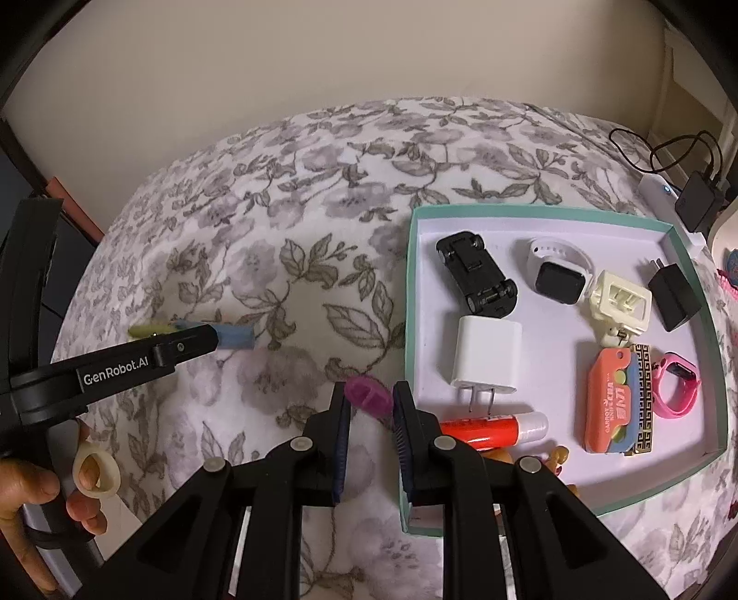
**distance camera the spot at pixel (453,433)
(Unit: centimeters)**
Somewhere near 13.9 centimeters.

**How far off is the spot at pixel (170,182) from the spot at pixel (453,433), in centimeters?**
I'd say 71.1 centimeters.

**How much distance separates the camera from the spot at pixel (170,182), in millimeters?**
About 480 millimeters from the camera.

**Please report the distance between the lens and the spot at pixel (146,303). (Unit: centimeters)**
About 29.8 centimeters from the camera.

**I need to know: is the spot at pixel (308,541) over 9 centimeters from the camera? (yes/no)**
yes

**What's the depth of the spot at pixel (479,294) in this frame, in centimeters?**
The spot at pixel (479,294) sits about 17.3 centimeters away.

